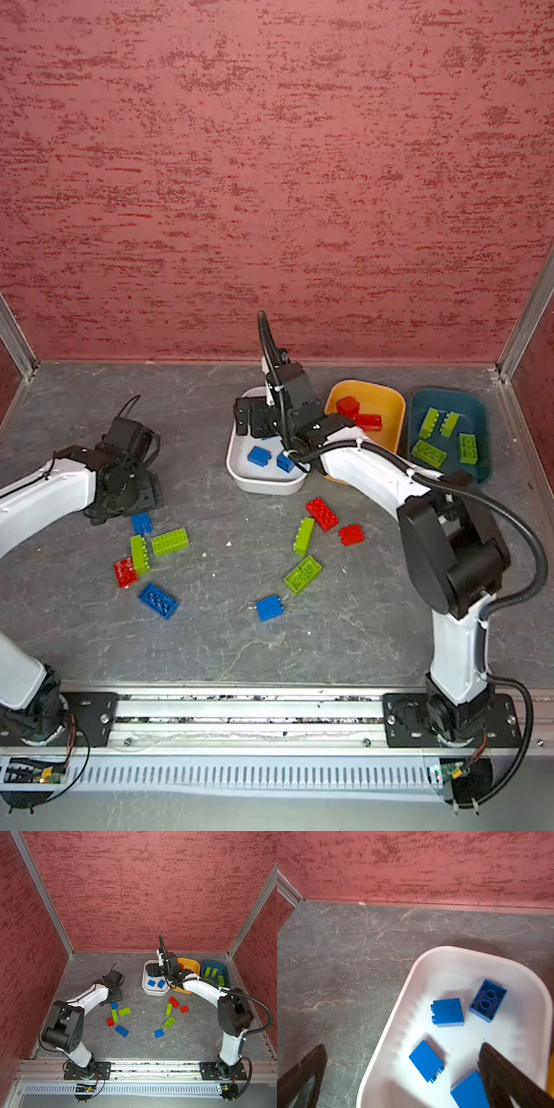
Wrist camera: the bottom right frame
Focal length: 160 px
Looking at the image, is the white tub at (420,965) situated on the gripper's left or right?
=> Right
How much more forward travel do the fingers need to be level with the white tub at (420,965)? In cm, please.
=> 15.2cm
